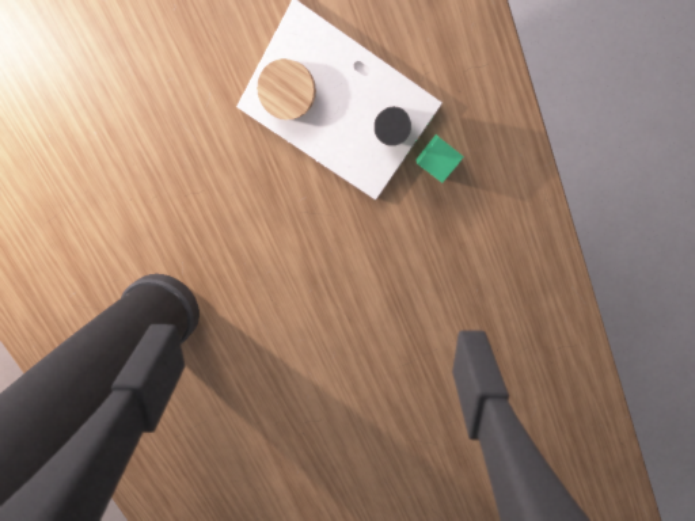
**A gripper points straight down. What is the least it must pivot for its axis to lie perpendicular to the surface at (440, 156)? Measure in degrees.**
0

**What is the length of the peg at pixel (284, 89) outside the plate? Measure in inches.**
0.6

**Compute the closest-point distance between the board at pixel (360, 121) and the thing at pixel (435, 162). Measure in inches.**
0.4

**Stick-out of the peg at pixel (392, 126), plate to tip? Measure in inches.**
1.6

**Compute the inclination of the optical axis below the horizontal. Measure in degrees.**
70

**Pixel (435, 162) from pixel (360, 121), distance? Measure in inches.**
3.3

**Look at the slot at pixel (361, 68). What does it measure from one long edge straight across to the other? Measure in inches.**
0.4

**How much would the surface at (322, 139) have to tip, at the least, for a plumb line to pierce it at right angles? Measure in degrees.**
0

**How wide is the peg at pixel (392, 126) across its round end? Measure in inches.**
1.3

